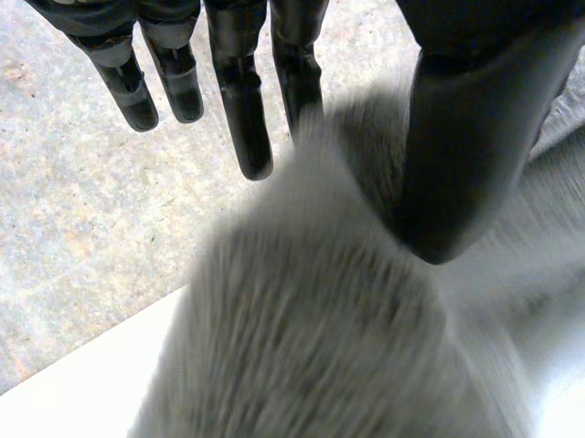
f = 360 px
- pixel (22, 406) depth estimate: 48.9 centimeters
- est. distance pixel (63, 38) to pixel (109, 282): 38.5 centimeters
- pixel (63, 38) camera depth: 53.4 centimeters
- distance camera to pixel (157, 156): 60.4 centimeters
